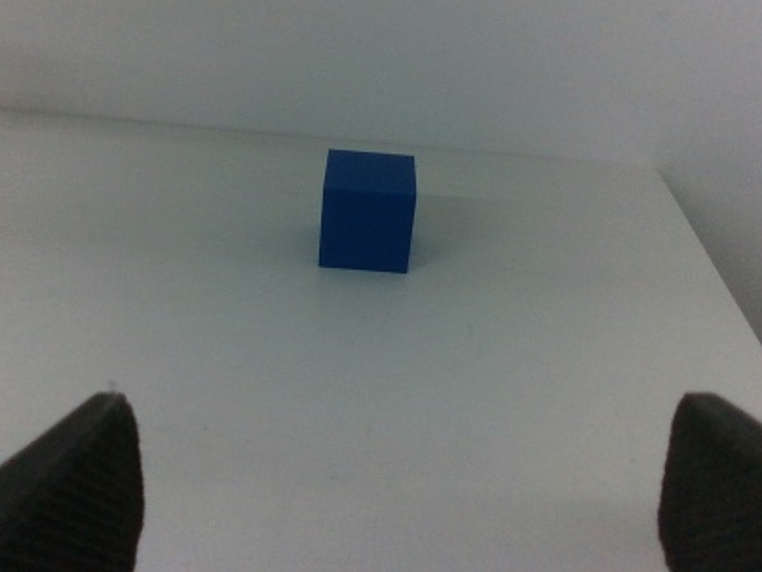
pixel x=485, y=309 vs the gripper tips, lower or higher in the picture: higher
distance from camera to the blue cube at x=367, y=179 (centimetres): 47.1
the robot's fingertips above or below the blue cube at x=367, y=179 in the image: below
